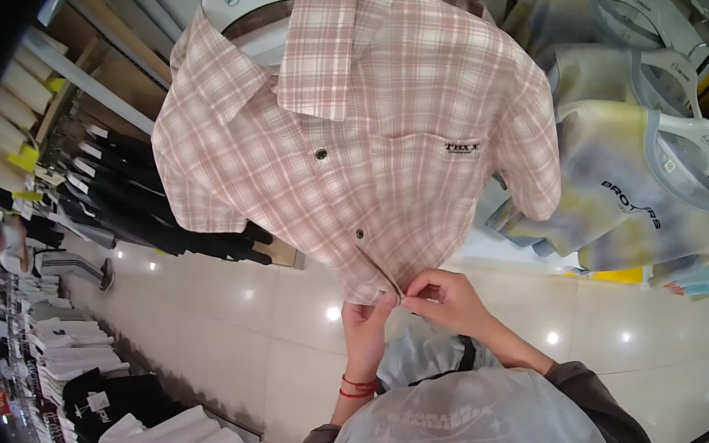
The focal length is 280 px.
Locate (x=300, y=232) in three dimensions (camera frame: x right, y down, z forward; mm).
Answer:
(-51, 10, 261)

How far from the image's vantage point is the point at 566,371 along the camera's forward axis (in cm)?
23.5

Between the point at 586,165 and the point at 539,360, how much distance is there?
0.27 metres

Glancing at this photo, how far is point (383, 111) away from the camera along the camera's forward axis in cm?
21.1

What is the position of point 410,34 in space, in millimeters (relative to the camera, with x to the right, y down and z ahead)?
(31, -123, 147)

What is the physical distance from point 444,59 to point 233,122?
17.8 cm

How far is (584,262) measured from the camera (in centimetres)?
50.2

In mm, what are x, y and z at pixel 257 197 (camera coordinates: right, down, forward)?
(-90, -24, 244)

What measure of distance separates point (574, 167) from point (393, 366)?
0.44 metres

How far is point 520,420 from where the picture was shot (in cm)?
16.3

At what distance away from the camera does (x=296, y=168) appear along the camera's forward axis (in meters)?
0.26

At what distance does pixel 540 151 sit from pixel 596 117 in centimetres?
11.3

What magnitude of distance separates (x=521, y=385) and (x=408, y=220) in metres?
0.24

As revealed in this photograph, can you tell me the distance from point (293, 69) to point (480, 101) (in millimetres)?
135

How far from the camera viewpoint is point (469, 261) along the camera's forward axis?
104.5cm

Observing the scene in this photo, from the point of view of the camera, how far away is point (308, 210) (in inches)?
10.94

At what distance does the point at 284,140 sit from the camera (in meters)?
0.24

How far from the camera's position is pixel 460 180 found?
28.3 centimetres
